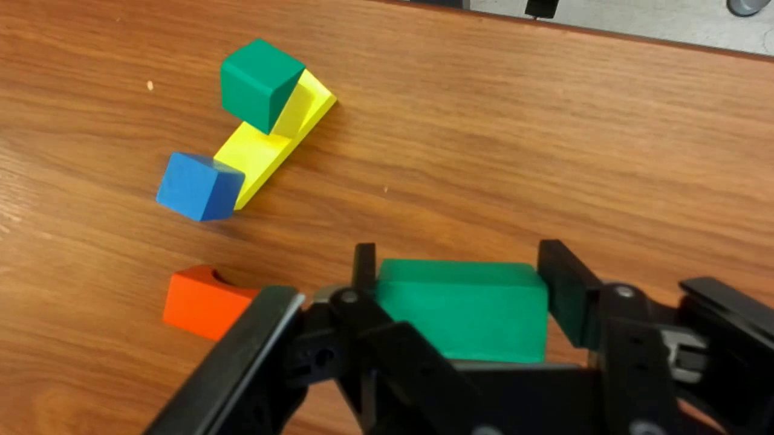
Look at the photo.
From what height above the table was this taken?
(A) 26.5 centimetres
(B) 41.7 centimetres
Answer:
(A)
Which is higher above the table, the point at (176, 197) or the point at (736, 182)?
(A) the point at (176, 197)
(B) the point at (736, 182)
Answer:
(A)
